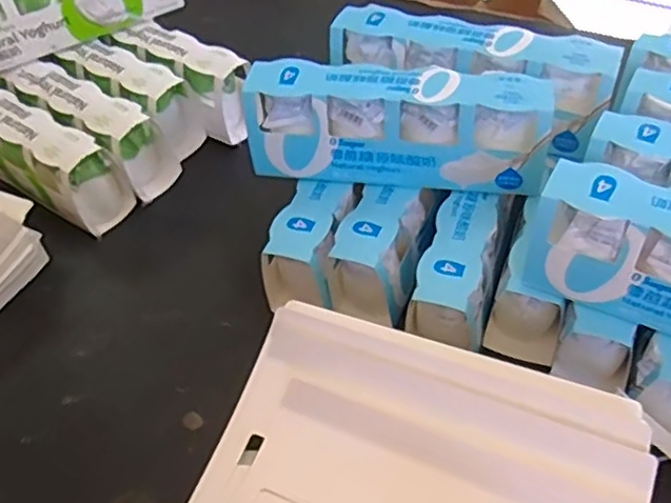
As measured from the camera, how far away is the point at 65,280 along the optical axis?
716 millimetres

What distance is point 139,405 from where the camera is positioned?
1.992 ft

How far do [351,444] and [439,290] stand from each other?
160mm

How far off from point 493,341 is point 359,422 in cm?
20.5

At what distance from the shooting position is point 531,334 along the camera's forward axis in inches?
23.88

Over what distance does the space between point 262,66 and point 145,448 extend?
1.148ft

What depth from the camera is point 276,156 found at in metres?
0.625

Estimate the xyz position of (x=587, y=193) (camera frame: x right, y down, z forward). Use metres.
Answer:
(0.182, -0.042, 0.474)

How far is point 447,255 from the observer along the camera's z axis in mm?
573

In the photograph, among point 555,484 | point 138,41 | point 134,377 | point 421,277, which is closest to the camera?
point 555,484

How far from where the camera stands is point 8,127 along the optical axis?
0.730 metres

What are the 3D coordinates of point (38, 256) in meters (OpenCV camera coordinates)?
(-0.309, 0.005, 0.710)

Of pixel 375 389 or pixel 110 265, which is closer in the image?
pixel 375 389

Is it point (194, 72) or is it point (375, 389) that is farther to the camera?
point (194, 72)

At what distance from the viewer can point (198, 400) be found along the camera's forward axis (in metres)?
0.604

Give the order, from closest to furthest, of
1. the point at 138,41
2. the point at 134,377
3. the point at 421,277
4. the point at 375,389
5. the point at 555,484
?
the point at 555,484
the point at 375,389
the point at 421,277
the point at 134,377
the point at 138,41

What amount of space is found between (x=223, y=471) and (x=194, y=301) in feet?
0.866

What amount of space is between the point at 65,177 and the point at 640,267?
551mm

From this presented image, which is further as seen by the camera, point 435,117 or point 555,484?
point 435,117

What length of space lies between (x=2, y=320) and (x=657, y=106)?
647 millimetres

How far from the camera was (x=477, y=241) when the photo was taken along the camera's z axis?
1.902ft

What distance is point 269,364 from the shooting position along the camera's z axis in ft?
1.586

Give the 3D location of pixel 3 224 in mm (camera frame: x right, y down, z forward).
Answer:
(-325, -26, 669)
